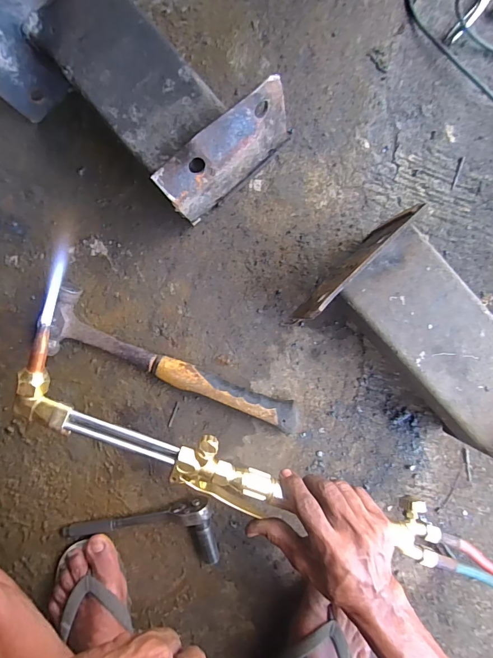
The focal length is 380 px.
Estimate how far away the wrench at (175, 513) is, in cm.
48.1
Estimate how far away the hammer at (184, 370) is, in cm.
46.8
